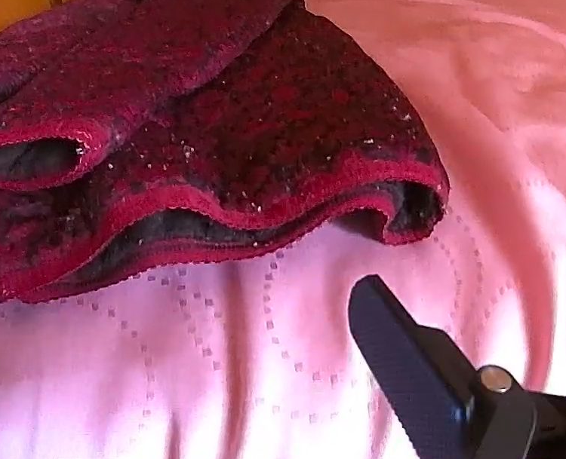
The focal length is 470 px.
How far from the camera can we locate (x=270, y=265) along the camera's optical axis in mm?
243

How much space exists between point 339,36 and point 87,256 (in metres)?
0.278

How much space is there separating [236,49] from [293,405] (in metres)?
0.258

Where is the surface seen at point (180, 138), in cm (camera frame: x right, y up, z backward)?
(-6.1, 5.5, -27.2)

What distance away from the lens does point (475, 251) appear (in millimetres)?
256

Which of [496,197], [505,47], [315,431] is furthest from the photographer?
[505,47]

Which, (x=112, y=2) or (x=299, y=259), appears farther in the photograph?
(x=112, y=2)

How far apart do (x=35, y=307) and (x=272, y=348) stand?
0.403ft

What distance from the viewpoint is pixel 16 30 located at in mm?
404

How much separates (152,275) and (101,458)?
10.0cm

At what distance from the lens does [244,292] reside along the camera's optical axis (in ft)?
0.764

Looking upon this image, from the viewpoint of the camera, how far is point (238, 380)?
0.673 ft

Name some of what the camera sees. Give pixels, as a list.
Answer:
- sweater (192, 130)

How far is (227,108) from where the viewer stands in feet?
0.996

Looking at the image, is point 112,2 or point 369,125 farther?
point 112,2

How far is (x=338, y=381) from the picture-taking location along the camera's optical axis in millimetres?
208

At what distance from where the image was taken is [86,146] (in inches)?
7.90

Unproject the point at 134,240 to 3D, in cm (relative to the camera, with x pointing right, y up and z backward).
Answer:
(-6.9, -0.6, -21.0)
